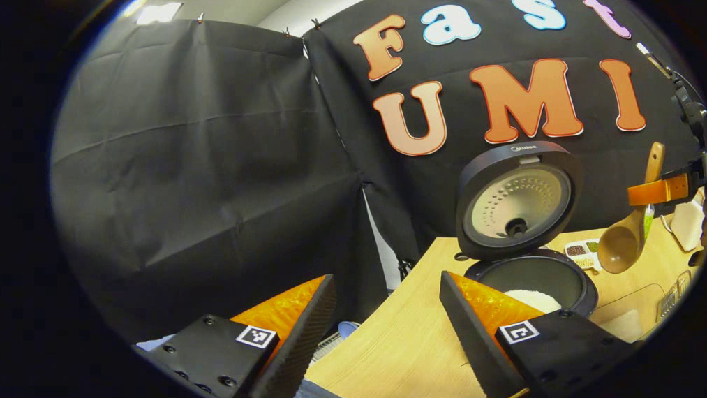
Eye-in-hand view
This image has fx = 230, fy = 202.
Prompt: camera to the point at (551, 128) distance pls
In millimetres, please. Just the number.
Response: 460

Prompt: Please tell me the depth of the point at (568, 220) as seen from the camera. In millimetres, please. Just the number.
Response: 269

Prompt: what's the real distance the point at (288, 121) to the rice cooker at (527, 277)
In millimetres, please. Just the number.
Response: 976

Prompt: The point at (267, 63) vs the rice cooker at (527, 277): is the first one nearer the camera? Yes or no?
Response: no

